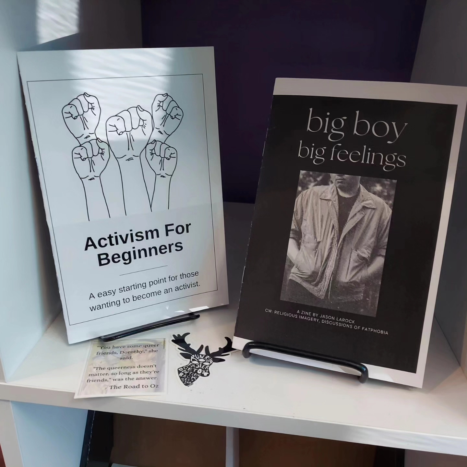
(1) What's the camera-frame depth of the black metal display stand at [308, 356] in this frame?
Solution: 47.7 centimeters from the camera.
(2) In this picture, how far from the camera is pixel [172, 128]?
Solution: Approximately 50.3 centimeters.
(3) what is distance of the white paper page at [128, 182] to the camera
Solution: I'd estimate 49.3 centimeters.
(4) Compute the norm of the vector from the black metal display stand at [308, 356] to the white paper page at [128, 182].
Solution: Best guess: 18.9 centimeters.
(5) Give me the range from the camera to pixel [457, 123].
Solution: Around 46.3 centimeters.
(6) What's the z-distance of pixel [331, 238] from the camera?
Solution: 48.3 centimeters from the camera.
